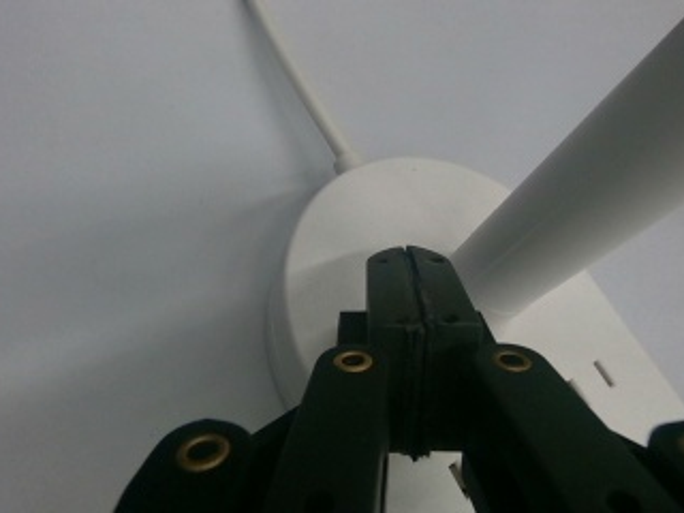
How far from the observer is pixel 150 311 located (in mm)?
133

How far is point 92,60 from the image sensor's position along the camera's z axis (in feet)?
0.551

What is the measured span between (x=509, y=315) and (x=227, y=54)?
0.154m

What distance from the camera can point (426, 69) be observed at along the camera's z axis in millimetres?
223

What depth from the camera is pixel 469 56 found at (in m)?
0.239

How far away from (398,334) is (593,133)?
0.046 metres

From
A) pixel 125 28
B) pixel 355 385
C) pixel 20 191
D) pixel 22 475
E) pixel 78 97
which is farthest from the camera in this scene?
pixel 125 28

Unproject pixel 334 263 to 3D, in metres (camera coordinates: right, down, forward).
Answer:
(-0.002, 0.002, 0.121)

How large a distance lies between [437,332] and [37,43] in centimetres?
17.4

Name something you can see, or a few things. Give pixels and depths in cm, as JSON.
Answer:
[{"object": "lamp post", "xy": [633, 154], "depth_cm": 6.9}]

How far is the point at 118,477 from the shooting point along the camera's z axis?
113 millimetres

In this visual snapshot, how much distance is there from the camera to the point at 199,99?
0.569 ft

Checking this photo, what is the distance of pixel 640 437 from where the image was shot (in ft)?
0.397

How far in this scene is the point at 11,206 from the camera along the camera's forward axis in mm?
136

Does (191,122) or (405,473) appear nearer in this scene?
(405,473)

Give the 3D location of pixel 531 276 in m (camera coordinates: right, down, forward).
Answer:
(0.041, 0.004, 0.098)

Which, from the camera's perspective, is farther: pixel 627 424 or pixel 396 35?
pixel 396 35

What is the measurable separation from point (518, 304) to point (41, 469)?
11.3 centimetres
